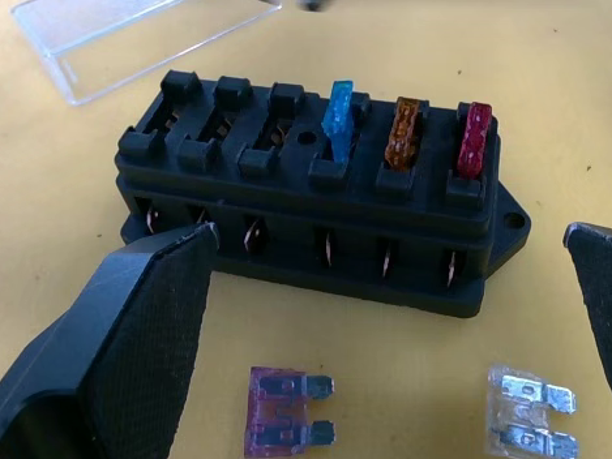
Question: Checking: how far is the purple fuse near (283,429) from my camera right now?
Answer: 4.6 inches

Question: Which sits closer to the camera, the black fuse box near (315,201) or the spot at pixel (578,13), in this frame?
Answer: the black fuse box near (315,201)

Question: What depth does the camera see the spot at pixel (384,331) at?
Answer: 5.3 inches

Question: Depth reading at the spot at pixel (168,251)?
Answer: 3.3 inches

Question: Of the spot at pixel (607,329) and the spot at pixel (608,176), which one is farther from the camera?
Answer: the spot at pixel (608,176)

